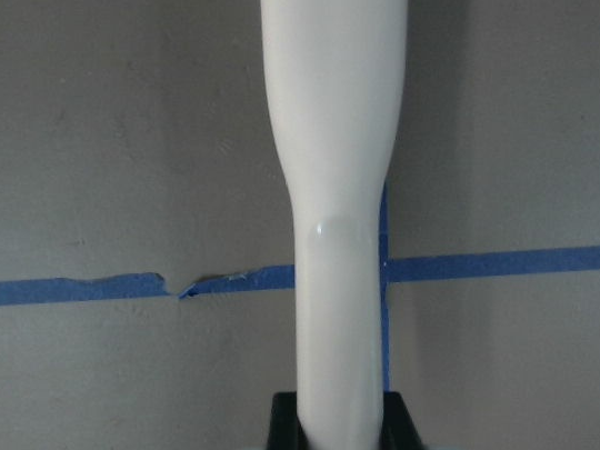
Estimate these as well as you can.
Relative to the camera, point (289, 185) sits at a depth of 14.6cm.
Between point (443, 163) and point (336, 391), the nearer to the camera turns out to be point (336, 391).
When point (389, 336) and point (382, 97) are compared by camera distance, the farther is point (389, 336).
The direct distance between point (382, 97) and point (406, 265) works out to 8.4cm.
